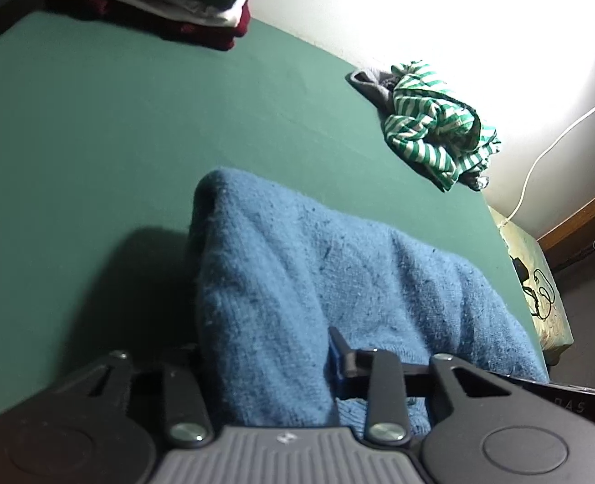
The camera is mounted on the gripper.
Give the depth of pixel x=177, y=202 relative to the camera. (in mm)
about 219 mm
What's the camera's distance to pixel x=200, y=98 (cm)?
about 29.3 cm
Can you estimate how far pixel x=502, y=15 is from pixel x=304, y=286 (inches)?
about 29.4 in
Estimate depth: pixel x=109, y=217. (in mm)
about 185 mm
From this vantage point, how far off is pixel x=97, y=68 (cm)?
about 24.3 cm
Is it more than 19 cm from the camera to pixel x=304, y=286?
no
